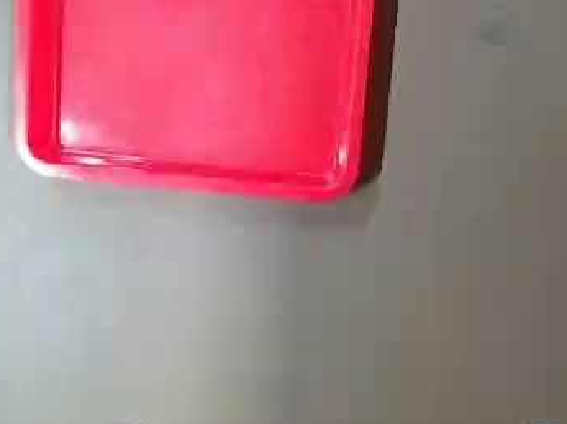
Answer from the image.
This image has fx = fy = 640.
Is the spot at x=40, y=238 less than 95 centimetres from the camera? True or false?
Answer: true
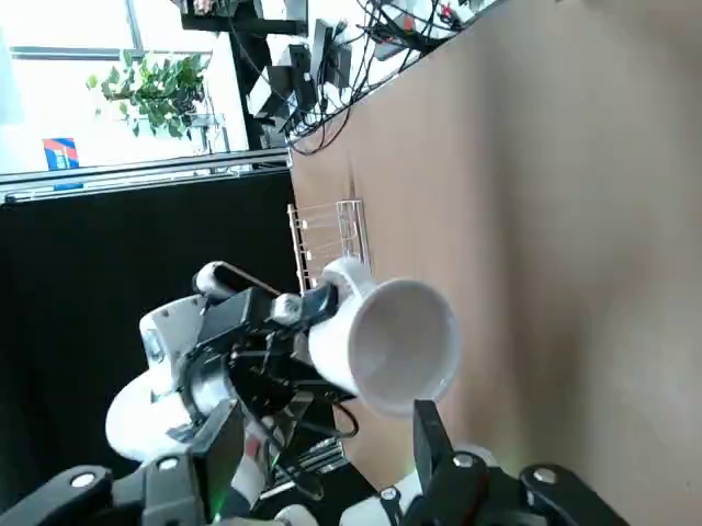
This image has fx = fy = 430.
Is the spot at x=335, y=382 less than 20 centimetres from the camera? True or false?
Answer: false
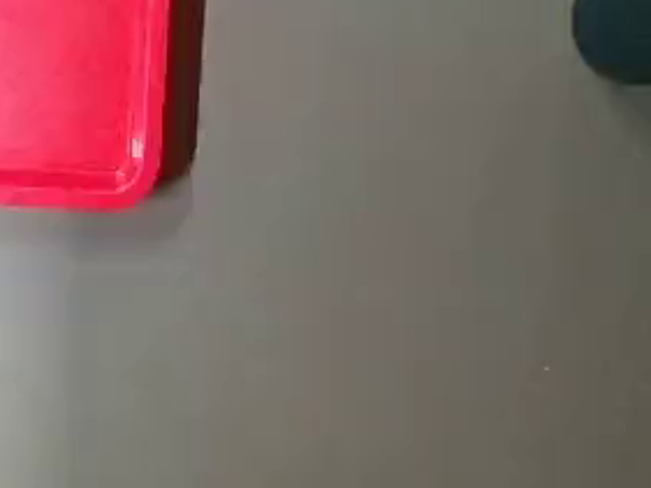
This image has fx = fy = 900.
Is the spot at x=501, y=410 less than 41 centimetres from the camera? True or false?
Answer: false
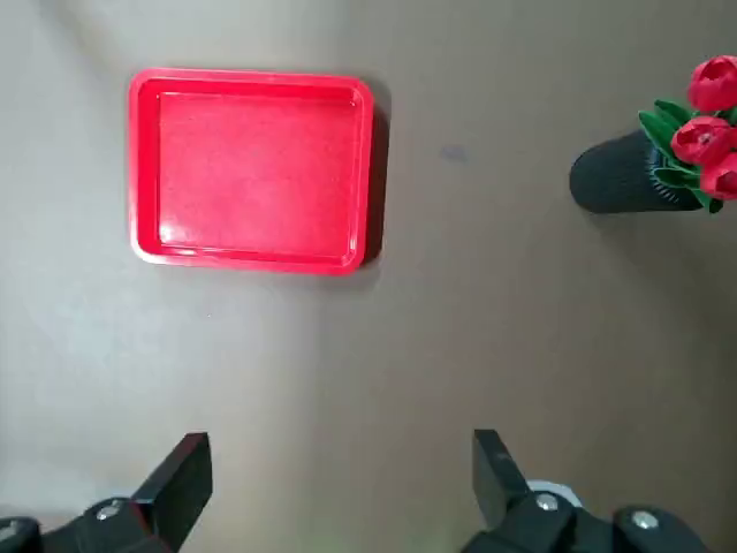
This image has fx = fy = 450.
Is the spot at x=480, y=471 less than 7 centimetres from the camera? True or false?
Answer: false
